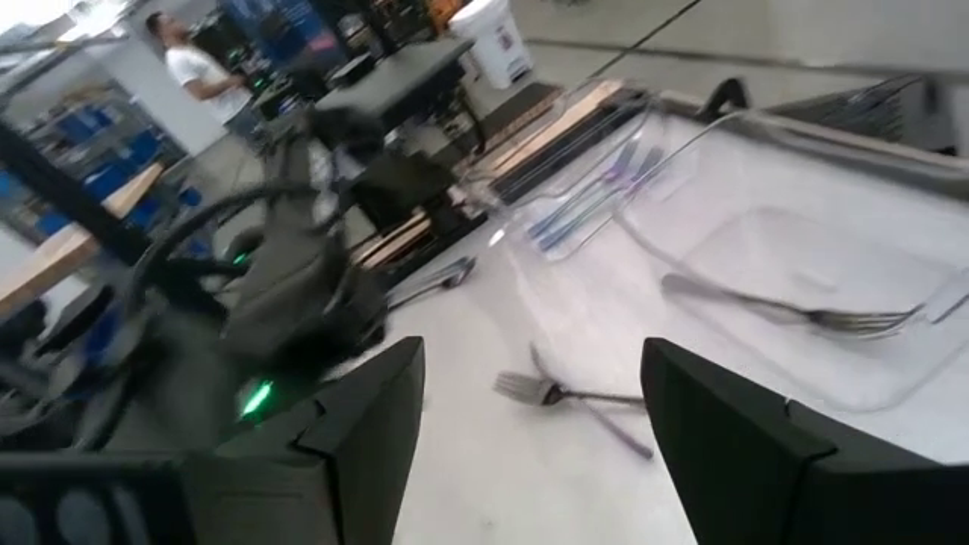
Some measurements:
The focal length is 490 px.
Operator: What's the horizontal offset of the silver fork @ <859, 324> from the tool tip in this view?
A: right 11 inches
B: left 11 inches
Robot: A: right 11 inches
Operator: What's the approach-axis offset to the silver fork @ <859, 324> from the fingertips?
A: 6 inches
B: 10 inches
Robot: B: 10 inches
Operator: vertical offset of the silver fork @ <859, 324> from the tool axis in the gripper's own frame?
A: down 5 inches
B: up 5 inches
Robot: A: down 5 inches
